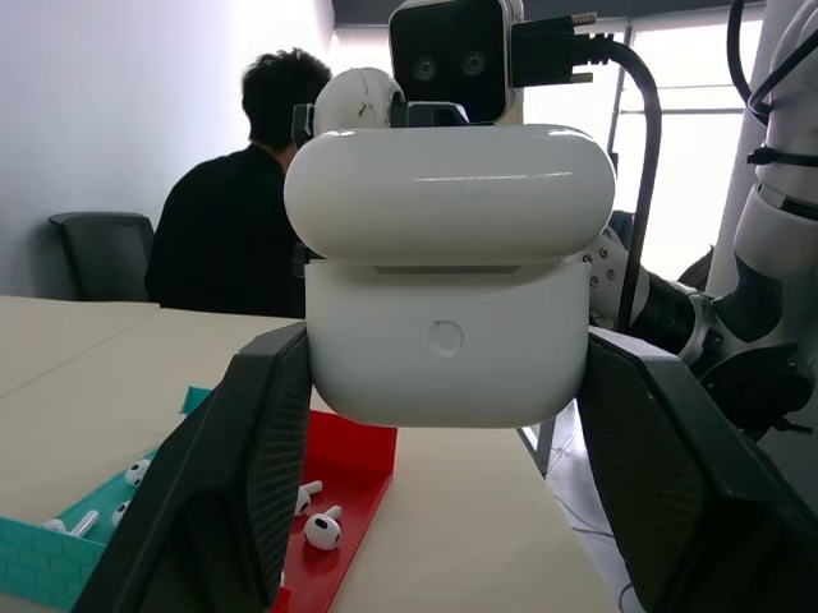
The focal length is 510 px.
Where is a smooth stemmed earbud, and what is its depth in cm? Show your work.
Pixel: (322, 530)
Endpoints: (304, 528), (340, 528)
Size in the image = 340 − 304 = 36 px
Actual size ≈ 1.8 cm
Depth = focal length × actual size / size in the image = 510 × 1.8 / 36 = 25.5 cm
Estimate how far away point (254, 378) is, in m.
0.07
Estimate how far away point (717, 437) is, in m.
0.06
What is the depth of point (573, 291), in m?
0.09
